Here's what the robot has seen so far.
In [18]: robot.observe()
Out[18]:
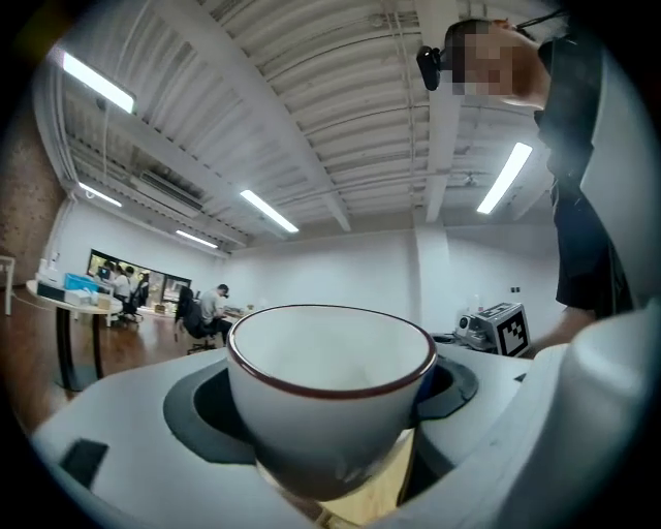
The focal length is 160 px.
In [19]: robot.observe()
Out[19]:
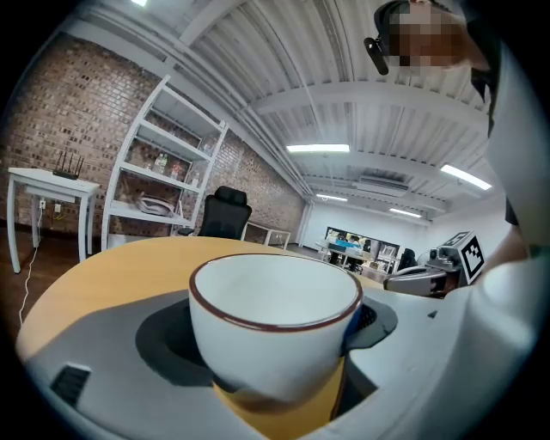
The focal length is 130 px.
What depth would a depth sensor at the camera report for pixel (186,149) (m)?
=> Approx. 1.17 m
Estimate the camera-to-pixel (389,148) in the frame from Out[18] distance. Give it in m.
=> Approx. 1.61 m
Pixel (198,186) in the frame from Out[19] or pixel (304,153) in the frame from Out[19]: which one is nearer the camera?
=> Pixel (198,186) in the frame from Out[19]
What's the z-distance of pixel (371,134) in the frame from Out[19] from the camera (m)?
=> Approx. 1.83 m
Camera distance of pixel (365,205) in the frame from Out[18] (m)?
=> Approx. 2.75 m
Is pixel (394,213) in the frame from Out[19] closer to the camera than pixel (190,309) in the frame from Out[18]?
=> Nope
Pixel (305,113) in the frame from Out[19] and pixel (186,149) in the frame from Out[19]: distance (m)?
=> Approx. 2.10 m
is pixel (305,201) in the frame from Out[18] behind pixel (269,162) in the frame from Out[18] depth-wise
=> Yep
